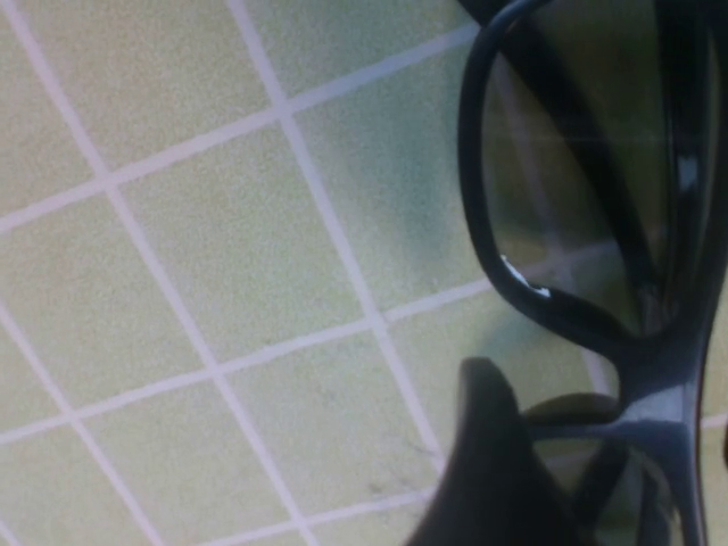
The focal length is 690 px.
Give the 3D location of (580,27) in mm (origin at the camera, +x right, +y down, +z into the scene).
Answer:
(39, -46, 124)

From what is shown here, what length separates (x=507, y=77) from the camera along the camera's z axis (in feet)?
0.421

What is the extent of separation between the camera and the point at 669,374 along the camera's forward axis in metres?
0.141

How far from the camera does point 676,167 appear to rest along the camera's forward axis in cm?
13.1

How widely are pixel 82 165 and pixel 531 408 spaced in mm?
110

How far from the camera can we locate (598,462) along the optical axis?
15.8 cm

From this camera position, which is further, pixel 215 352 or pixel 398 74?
pixel 215 352

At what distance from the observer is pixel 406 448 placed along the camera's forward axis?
0.165 meters

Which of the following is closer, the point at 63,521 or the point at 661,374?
the point at 661,374

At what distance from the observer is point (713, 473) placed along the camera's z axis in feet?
0.536

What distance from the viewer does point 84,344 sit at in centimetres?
16.1

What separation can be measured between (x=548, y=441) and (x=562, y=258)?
4.5cm

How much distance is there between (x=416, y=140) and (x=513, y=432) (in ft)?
0.216

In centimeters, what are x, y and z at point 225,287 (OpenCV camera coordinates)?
(-3.0, 0.0, 15.1)

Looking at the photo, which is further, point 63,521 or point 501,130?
point 63,521

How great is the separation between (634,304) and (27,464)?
0.498ft

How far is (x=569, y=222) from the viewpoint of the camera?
0.453ft

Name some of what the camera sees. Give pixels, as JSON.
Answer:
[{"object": "glasses", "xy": [654, 399]}]
